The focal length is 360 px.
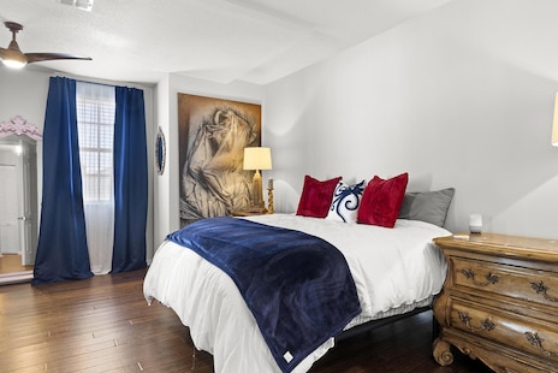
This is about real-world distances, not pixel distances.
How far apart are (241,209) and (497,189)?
3088 mm

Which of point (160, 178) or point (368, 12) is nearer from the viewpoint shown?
point (368, 12)

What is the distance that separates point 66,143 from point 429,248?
4232mm

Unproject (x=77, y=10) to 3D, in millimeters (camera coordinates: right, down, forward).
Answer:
(-1556, -1360, 2853)

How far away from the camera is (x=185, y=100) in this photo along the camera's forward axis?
181 inches

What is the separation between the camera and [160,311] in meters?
3.17

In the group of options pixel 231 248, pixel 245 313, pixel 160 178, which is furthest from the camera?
pixel 160 178

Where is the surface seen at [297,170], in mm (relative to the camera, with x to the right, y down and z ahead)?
(244, -204, 4602)

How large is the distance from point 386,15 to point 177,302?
2.87 m

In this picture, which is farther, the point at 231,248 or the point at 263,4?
the point at 263,4

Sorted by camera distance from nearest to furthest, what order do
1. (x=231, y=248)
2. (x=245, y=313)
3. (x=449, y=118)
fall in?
(x=245, y=313)
(x=231, y=248)
(x=449, y=118)

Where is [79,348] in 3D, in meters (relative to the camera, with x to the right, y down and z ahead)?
(-1.37, 1.12, 2.46)

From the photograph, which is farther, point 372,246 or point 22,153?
point 22,153

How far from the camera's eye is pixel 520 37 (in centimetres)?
248

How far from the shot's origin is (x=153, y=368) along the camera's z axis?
2.17 m

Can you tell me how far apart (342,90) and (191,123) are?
1.94 metres

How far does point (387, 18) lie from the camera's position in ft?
10.5

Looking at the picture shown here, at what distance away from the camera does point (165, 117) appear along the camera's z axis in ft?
15.1

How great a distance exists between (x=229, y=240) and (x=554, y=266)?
5.73 feet

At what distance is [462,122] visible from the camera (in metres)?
2.81

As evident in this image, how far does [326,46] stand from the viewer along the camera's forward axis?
3.78 meters

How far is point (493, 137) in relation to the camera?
2598 mm

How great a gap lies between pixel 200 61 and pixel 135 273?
9.01ft
